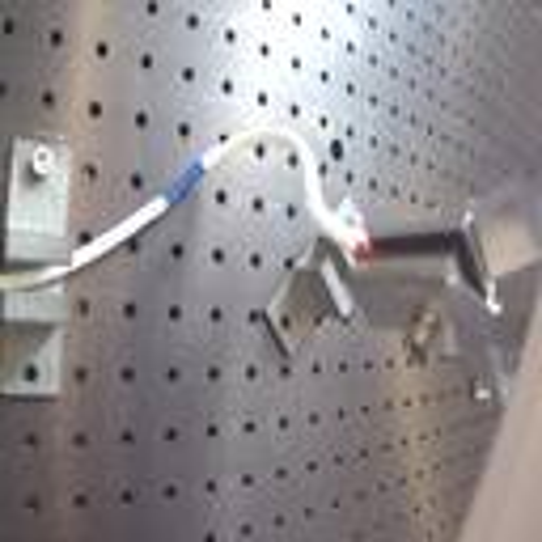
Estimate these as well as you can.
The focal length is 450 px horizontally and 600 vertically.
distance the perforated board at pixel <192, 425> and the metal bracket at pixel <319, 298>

9.6 cm

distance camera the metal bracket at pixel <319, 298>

27.3 cm

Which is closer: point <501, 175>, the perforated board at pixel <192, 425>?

the perforated board at pixel <192, 425>

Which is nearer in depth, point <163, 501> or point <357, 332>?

point <163, 501>

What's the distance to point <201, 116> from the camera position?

24.4 cm

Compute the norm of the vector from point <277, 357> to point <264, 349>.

1.1 cm

